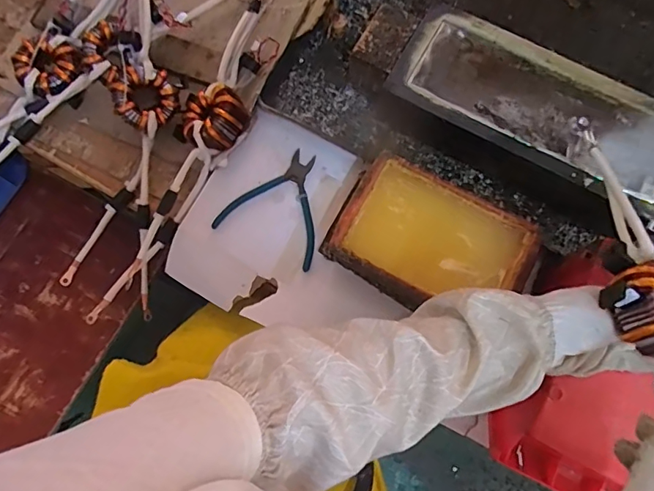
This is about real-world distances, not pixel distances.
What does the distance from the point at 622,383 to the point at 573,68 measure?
35.4 cm

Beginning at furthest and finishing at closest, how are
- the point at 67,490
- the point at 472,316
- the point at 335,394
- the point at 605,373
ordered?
the point at 605,373
the point at 472,316
the point at 335,394
the point at 67,490

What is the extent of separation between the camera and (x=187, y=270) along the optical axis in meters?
0.57

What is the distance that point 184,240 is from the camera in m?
0.57

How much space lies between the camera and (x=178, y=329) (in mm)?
598

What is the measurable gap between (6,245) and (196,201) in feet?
1.07

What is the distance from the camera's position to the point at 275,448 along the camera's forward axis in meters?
0.29

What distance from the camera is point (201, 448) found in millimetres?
249

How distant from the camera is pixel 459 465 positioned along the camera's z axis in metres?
1.22

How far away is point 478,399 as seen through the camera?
0.39m

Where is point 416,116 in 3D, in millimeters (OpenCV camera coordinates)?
(115, -165, 609)

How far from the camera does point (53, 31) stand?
0.63 meters

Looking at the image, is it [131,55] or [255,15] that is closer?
[131,55]

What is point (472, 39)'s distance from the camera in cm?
55.8

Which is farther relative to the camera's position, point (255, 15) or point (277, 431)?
point (255, 15)

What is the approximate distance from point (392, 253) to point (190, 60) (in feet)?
1.32

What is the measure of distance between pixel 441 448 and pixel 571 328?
98.3cm

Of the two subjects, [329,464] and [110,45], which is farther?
[110,45]

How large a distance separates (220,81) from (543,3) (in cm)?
46.8

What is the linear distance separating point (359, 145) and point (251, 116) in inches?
5.59

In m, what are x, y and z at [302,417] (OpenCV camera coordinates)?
(-0.015, 0.107, 0.296)

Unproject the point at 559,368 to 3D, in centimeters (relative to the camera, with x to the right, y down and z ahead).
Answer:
(19.4, 10.2, 39.6)

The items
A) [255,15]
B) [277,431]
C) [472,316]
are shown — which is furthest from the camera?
[255,15]
